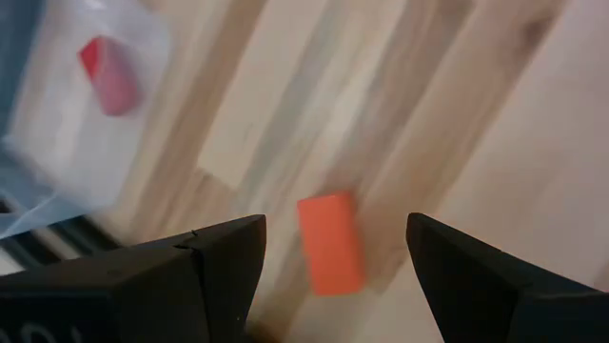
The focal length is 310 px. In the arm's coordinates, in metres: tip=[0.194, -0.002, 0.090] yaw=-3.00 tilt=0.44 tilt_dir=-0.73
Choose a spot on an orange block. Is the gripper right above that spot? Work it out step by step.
Orange block: pixel (330, 242)
Where the gripper would land: (368, 199)
Error right in the picture ≈ -0.021 m
Error up in the picture ≈ -0.025 m
Picture right, in the arm's axes = (cos(yaw), sin(yaw)) = (cos(-3.00), sin(-3.00)) = (-0.990, -0.141)
Picture up, in the arm's axes = (-sin(yaw), cos(yaw)) = (0.141, -0.990)
Move = error right * picture right + error up * picture up = -0.021 * (-0.990, -0.141) + (-0.025) * (0.141, -0.990) = (0.017, 0.028) m
New position = tip + move = (0.194, -0.002) + (0.017, 0.028) = (0.211, 0.026) m
Length of the move = sqrt(0.017^2 + 0.028^2) = 0.033 m
Lined up (within 0.02 m)? 0.033 >= 0.02, so no
